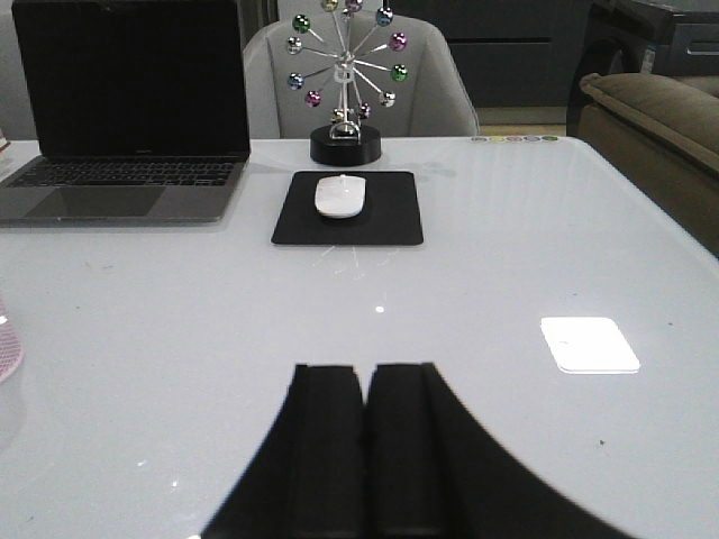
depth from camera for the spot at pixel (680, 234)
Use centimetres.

60.3 cm

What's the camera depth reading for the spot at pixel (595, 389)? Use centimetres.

40.0 cm

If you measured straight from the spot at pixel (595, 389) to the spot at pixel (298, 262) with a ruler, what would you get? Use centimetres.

29.3 cm

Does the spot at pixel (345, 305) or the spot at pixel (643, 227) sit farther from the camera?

the spot at pixel (643, 227)

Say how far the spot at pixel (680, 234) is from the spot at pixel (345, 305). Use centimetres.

38.2 cm

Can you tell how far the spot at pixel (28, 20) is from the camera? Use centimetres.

74.0 cm

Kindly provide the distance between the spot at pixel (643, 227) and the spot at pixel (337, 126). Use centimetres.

41.5 cm

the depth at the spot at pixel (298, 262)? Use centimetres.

55.7 cm

